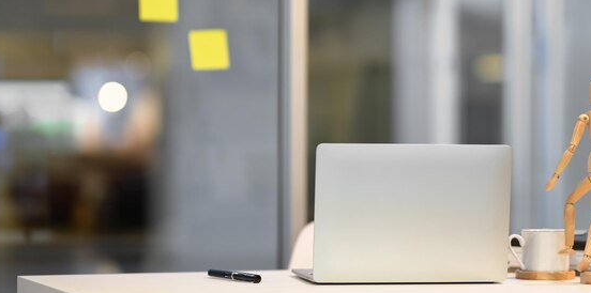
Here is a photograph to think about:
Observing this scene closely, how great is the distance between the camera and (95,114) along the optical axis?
337 centimetres

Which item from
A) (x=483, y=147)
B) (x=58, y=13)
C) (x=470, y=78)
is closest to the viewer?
(x=483, y=147)

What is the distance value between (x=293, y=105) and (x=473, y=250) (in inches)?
68.2

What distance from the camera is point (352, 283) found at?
196 centimetres

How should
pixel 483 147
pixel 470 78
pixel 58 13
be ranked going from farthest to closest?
pixel 470 78, pixel 58 13, pixel 483 147

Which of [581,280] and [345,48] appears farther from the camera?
[345,48]

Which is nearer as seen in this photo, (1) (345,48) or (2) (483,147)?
(2) (483,147)

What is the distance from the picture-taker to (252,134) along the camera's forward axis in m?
3.59

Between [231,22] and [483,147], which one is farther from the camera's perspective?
[231,22]

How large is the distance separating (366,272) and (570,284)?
446 mm

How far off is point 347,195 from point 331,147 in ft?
0.32

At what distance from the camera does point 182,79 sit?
3.49m

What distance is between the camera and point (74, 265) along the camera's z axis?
11.0 feet

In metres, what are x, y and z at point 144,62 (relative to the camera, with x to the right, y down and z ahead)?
(-0.53, -0.29, 3.43)

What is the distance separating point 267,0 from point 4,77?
98 cm

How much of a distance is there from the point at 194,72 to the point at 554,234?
5.56 ft

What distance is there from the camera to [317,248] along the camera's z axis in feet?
6.28

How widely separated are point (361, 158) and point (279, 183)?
1.75m

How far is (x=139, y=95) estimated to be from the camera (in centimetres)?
343

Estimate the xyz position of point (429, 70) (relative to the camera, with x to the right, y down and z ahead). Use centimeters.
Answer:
(52, -30, 383)

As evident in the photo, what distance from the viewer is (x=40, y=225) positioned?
3316mm

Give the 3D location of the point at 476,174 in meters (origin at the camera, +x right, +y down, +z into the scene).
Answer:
(0.36, 0.06, 1.94)

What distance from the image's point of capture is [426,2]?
3.86 meters
